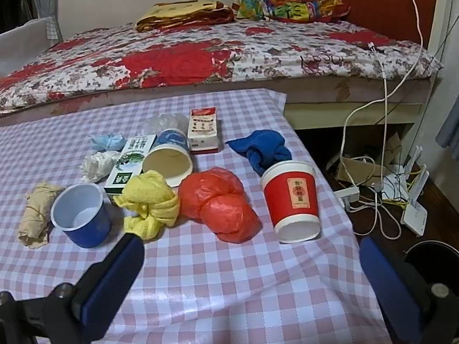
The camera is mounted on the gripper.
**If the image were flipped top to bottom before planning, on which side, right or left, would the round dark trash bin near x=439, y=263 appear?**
Right.

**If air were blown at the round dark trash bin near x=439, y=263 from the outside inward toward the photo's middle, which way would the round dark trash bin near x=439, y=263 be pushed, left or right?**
Left.

